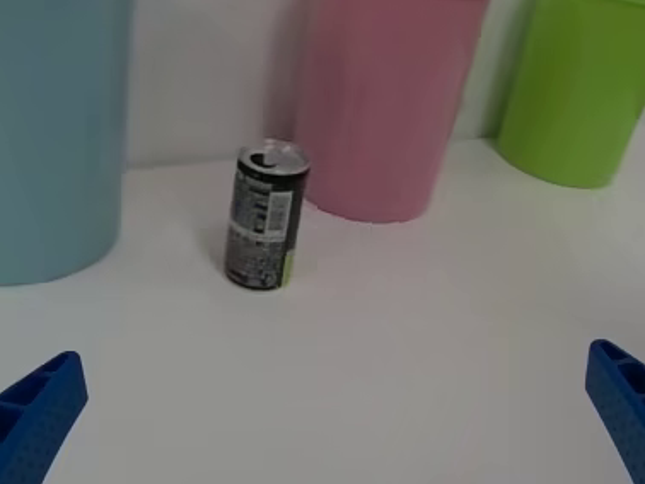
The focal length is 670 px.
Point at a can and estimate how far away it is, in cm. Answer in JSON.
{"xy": [265, 217], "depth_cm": 47.2}
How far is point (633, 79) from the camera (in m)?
0.708
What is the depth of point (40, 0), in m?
0.373
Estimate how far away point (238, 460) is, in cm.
35.3
